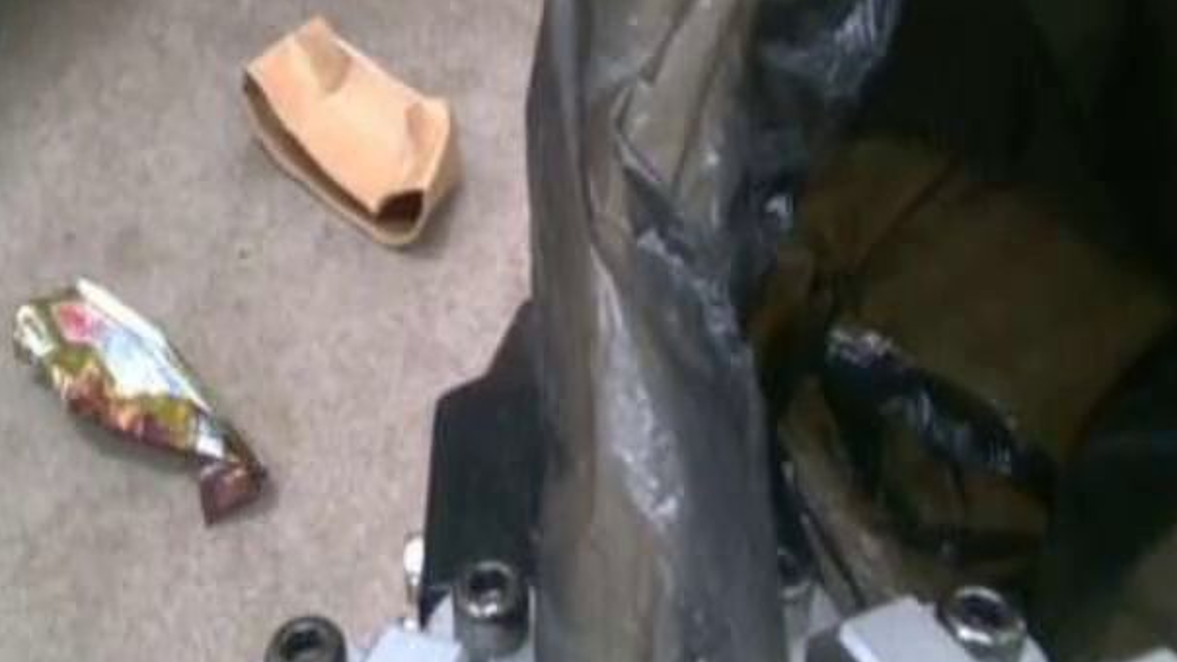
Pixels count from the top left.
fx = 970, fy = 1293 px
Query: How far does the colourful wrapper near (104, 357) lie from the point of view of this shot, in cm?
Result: 60.3 cm
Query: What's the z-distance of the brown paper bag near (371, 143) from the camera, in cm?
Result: 72.9 cm
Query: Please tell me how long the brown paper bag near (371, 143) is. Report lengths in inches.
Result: 7.2 in
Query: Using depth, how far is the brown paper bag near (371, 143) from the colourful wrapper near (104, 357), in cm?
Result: 23.0 cm
